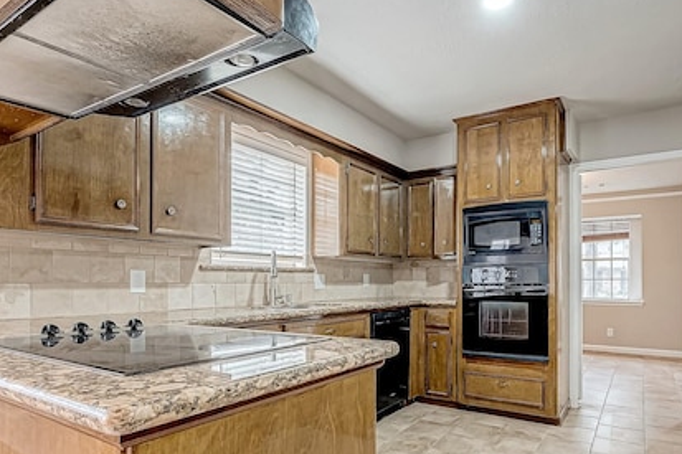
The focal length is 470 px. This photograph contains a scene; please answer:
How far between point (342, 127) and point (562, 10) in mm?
1941

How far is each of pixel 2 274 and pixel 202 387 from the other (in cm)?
176

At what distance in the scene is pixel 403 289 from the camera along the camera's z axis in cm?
489

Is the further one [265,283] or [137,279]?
[265,283]

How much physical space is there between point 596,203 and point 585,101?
3.81 metres

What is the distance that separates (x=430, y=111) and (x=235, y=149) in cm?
180

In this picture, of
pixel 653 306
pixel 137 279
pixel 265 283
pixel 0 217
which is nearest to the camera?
pixel 0 217

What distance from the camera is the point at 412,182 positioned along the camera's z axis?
4702mm

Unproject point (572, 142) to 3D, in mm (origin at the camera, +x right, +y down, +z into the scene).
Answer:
(2012, -725, 3921)

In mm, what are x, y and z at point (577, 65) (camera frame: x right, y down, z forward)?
(1628, -1105, 3129)

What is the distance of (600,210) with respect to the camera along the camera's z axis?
22.7 feet

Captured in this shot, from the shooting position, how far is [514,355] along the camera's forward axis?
11.9ft

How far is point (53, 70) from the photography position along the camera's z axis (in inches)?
46.0

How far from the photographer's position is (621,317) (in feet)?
21.6

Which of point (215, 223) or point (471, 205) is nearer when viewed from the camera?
point (215, 223)

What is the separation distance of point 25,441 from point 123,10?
80 centimetres

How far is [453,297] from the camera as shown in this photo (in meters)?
4.57

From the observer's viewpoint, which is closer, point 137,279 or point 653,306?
point 137,279

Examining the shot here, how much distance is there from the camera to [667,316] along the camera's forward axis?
244 inches

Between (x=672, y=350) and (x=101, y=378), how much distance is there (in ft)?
24.6

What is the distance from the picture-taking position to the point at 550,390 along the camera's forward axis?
3424 millimetres

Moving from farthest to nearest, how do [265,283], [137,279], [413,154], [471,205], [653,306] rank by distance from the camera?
[653,306] → [413,154] → [471,205] → [265,283] → [137,279]

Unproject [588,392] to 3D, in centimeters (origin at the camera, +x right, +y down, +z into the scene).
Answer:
(253, 168, 446)
